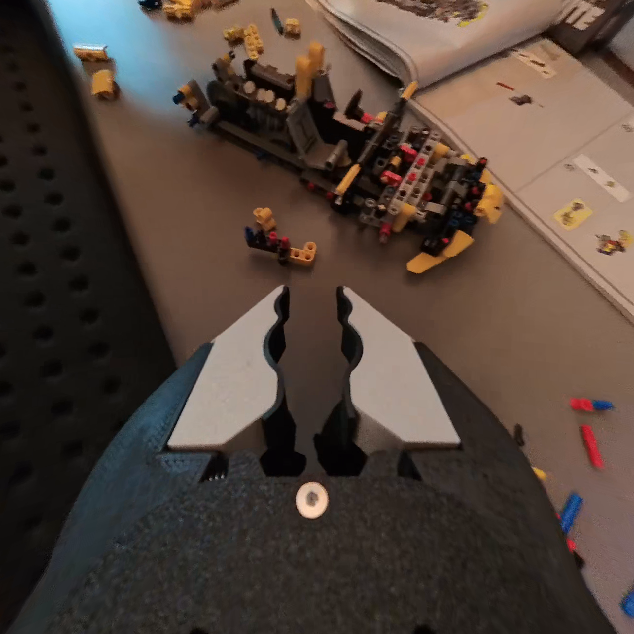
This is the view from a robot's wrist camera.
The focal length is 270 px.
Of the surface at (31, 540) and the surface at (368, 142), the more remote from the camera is the surface at (368, 142).
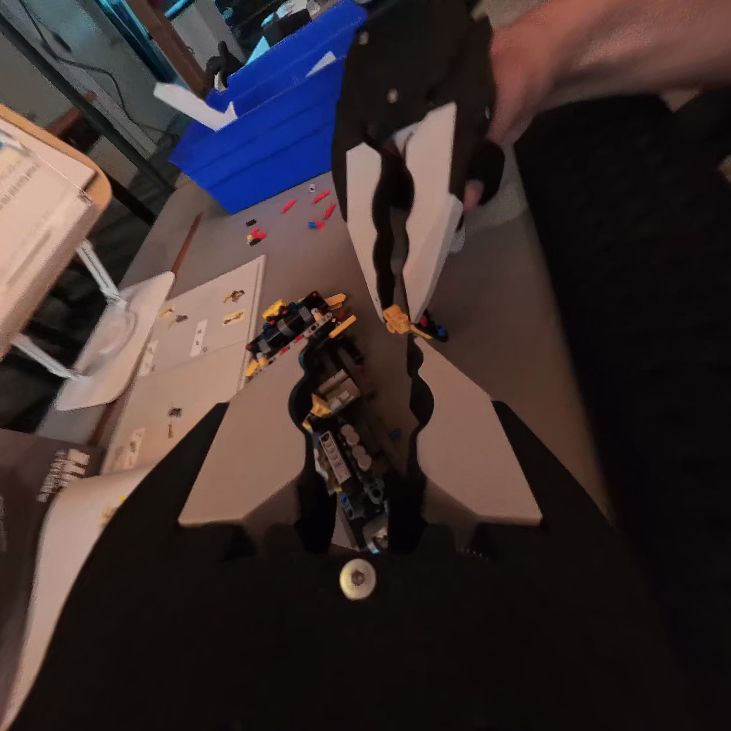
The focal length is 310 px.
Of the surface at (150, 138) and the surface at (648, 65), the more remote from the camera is the surface at (150, 138).
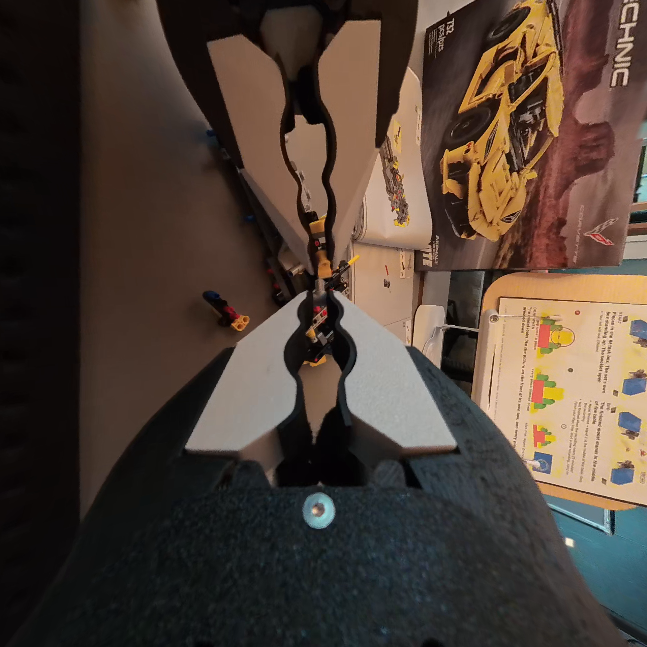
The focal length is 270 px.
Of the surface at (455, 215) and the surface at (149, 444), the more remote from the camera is the surface at (455, 215).
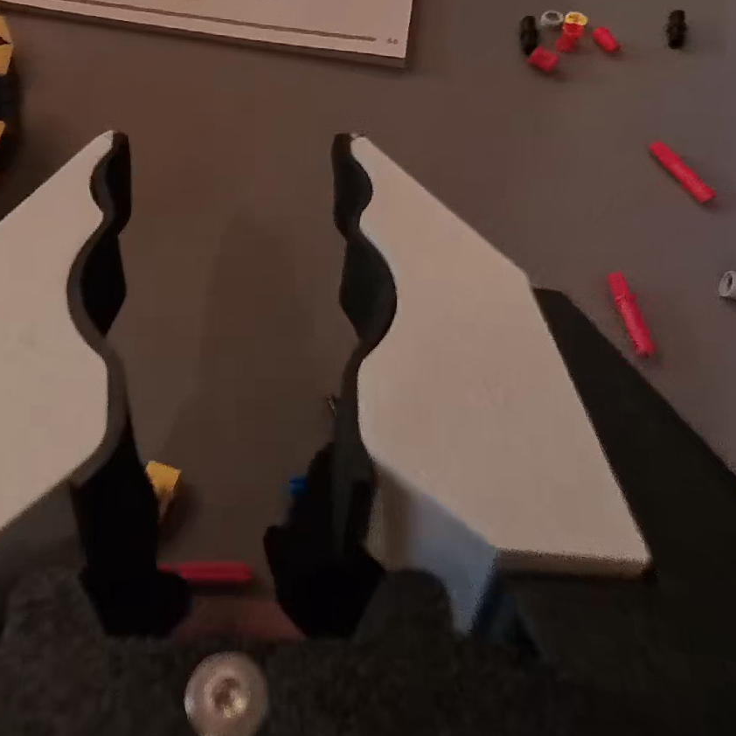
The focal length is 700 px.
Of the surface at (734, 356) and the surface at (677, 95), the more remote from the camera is the surface at (677, 95).
